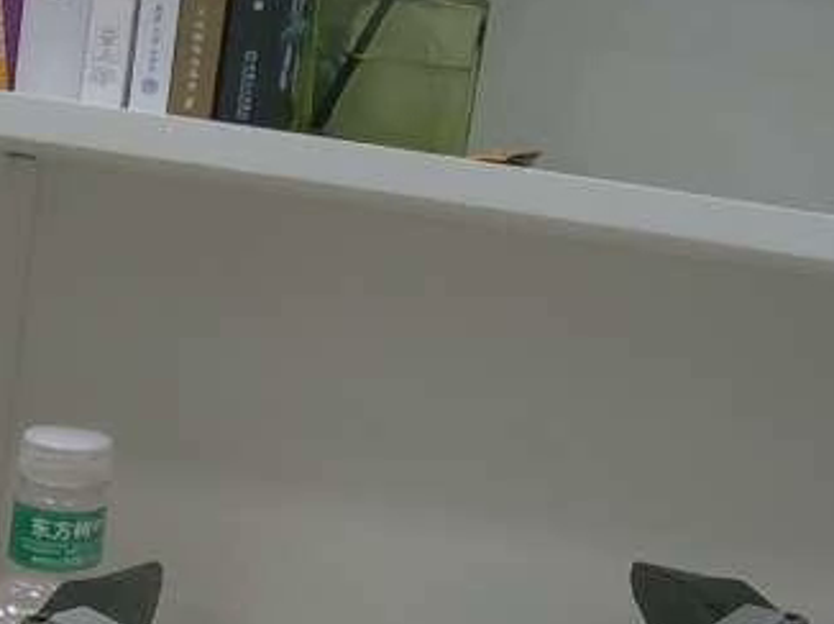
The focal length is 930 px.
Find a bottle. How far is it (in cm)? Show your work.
Position in the image: (67, 464)
Opposite edges: (7, 516), (107, 539)
Size in pixels = sqrt((107 - 7)**2 + (539 - 516)**2) = 103 px
True size ~ 4.2 cm
Depth = focal length * true size / size in pixels = 930 * 4.2 / 103 = 37.9 cm
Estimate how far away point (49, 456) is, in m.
0.378
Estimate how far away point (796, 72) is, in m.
0.542
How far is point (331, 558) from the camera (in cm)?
57.6
